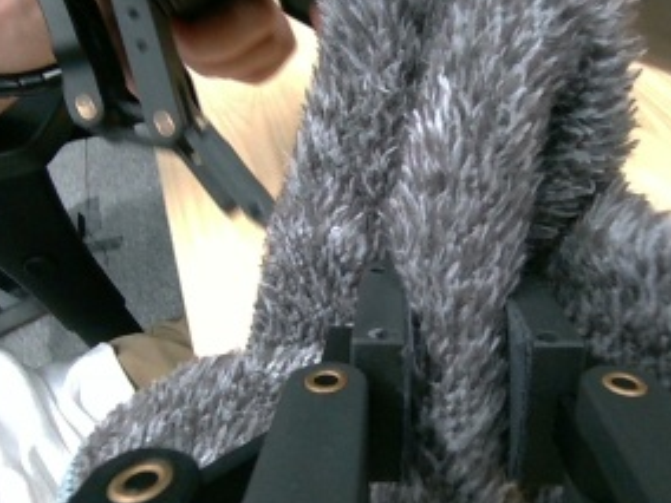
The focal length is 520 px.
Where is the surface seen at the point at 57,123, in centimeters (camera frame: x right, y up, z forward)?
(-18.6, 8.6, 37.1)

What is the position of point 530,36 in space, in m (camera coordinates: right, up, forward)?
(0.029, 0.032, 0.074)

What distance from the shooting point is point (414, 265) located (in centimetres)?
8.3

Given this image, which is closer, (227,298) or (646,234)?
(646,234)

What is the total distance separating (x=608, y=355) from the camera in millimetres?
86

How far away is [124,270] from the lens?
4.326ft

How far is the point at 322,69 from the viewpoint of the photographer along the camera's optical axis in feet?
0.289

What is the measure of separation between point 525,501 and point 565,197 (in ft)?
0.174

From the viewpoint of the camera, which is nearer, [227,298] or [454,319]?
[454,319]

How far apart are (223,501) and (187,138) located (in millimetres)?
114

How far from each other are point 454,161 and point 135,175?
1.576 meters

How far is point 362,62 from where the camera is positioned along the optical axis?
0.279 ft

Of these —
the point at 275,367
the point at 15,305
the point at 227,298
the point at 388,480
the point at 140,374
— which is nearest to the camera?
the point at 388,480

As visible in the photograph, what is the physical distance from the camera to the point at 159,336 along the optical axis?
39.0 centimetres

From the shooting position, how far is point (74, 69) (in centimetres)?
15.7

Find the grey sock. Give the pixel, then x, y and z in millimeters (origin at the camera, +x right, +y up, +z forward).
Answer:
(461, 180), at (20, 11, 78)

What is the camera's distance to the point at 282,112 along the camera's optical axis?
354 mm
